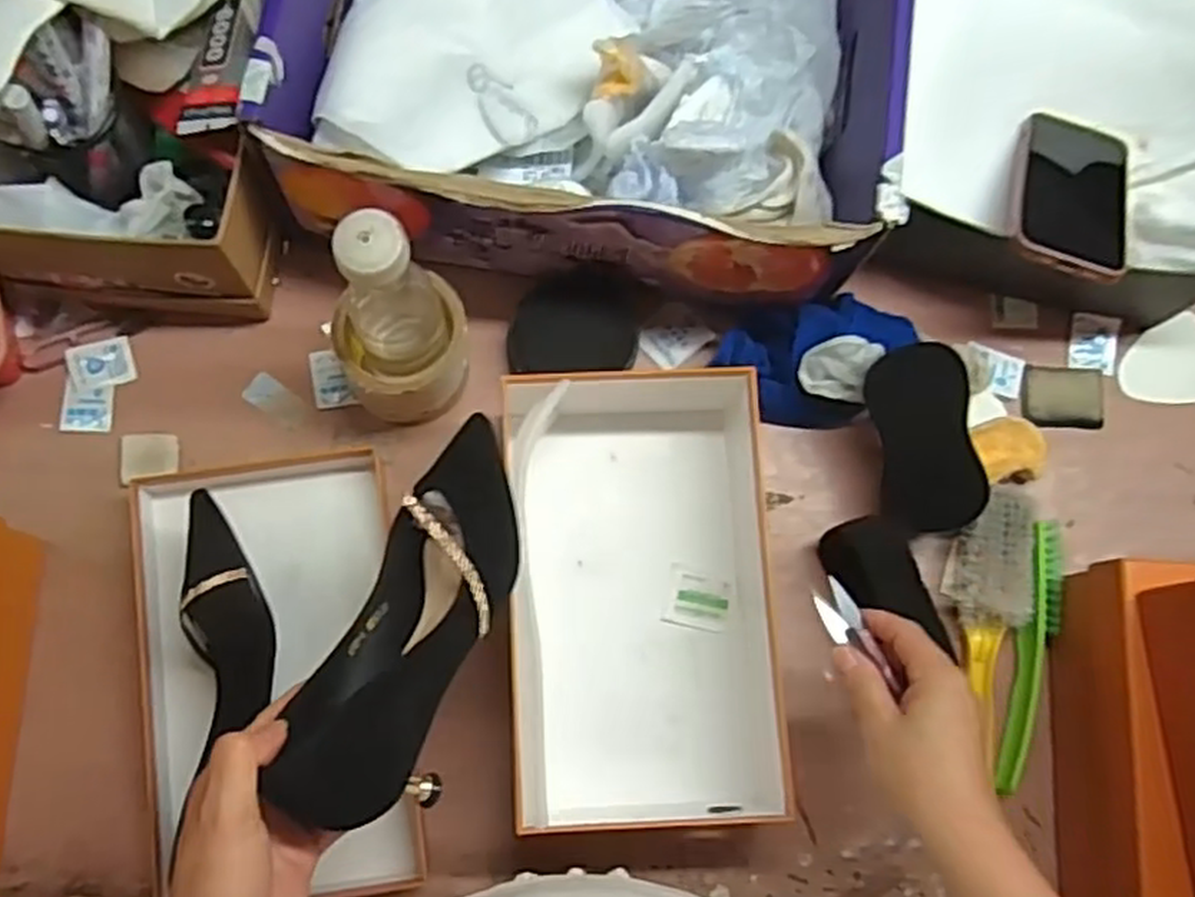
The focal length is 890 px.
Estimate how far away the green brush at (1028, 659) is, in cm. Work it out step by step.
Opposite edges: (1054, 521), (1004, 799)
Real size across the view ~ 19.7 cm
Size in the image = sqrt((1054 - 1004)**2 + (799 - 521)**2) = 282 px
Distance from the camera = focal length * real size / size in the image = 890 * 19.7 / 282 = 62.2 cm
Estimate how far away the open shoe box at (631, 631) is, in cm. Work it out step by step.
Opposite edges: (637, 373), (654, 830)
Real size across the view ~ 31.1 cm
Size in the image = sqrt((654 - 637)**2 + (830 - 373)**2) = 457 px
Distance from the camera = focal length * real size / size in the image = 890 * 31.1 / 457 = 60.6 cm
